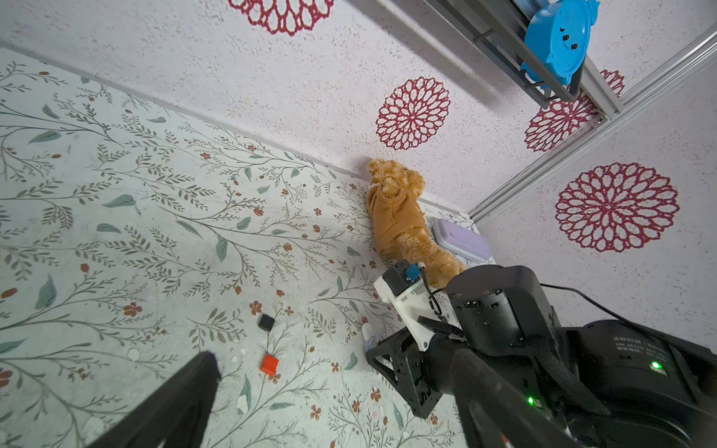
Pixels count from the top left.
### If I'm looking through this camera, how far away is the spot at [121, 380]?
232mm

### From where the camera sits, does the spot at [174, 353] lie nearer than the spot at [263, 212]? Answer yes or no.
yes

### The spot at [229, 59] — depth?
425mm

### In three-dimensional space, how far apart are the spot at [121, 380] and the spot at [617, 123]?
1049mm

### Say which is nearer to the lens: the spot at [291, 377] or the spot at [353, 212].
the spot at [291, 377]

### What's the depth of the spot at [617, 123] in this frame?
629mm

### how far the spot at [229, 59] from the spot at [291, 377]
470mm

